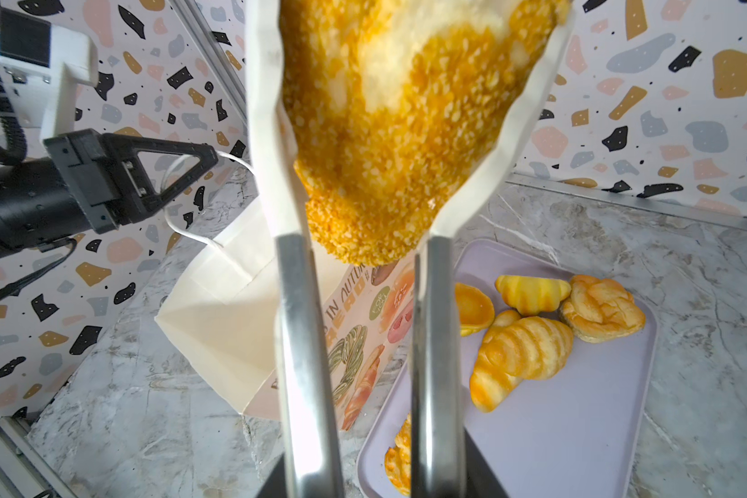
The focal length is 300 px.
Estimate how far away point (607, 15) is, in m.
0.364
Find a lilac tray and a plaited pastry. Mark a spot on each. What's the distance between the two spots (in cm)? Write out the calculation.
Lilac tray: pixel (557, 439), depth ~ 36.5 cm
Plaited pastry: pixel (600, 312), depth ~ 38.4 cm
Gap in the image plane ~ 15.3 cm
Depth gap = 38.4 - 36.5 = 1.9 cm
Straight-line distance = sqrt(gap in the image plane**2 + depth gap**2) = sqrt(15.3**2 + 1.9**2) = 15.4 cm
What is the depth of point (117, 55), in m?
0.543
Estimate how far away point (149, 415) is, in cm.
47.8
